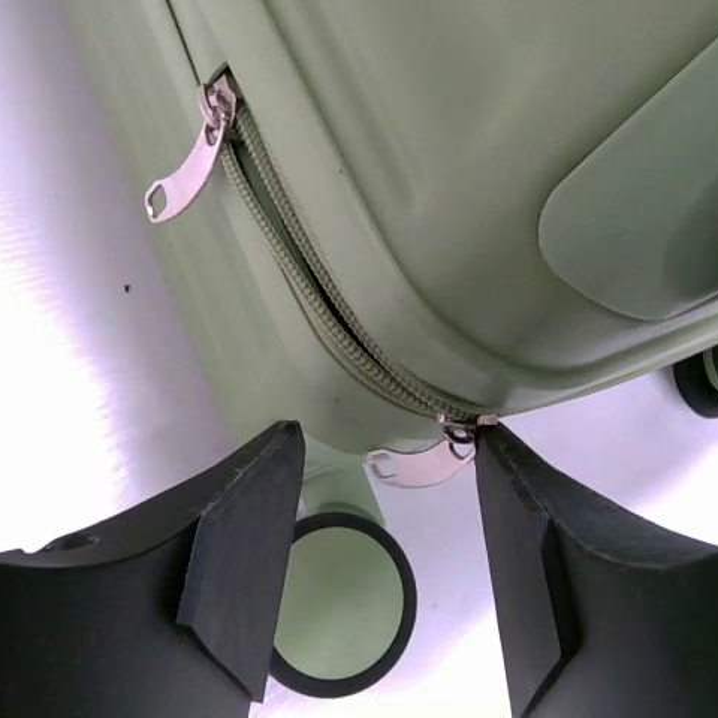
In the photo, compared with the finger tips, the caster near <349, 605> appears lower.
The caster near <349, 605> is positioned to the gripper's left.
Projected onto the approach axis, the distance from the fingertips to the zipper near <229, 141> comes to 0.059 m.
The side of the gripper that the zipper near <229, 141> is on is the left.
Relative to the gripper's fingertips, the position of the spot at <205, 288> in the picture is higher.
